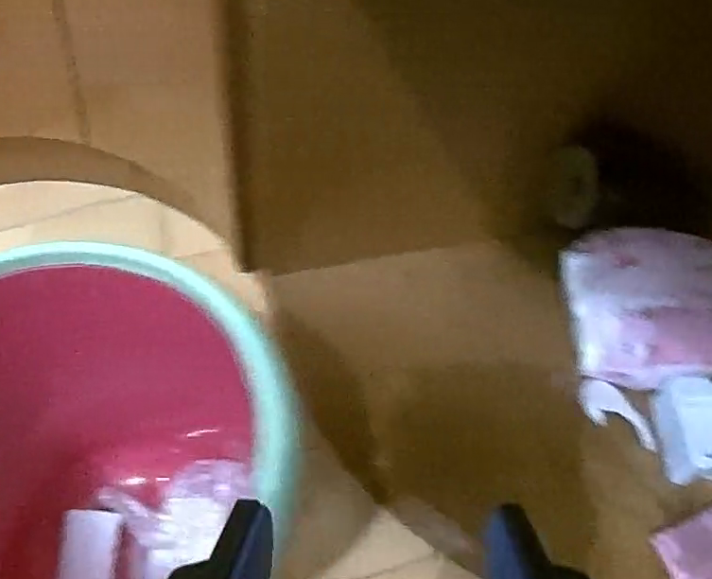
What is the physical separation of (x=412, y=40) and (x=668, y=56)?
18.5 centimetres

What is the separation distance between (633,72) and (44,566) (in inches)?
20.87

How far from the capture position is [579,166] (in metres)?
0.389

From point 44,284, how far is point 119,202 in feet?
1.314

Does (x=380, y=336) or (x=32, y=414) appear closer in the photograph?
(x=32, y=414)

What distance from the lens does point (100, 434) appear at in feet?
1.168

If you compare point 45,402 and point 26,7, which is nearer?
point 45,402

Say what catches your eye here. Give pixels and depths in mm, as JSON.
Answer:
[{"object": "red bin", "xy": [51, 403], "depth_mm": 322}]

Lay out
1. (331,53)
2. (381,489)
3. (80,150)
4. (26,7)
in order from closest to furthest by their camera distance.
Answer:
(331,53)
(381,489)
(26,7)
(80,150)

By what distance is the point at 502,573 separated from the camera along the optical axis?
0.097 m

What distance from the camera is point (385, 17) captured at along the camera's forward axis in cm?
26.5

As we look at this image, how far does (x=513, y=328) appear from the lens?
42.4 cm

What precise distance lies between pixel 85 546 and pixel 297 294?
0.246 metres

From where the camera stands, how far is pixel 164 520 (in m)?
0.377

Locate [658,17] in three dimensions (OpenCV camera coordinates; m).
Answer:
(0.184, -0.176, 0.299)

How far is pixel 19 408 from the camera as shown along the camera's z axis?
309 mm

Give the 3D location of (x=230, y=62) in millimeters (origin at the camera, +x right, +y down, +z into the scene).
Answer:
(-64, -117, 278)

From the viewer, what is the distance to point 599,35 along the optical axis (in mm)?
300
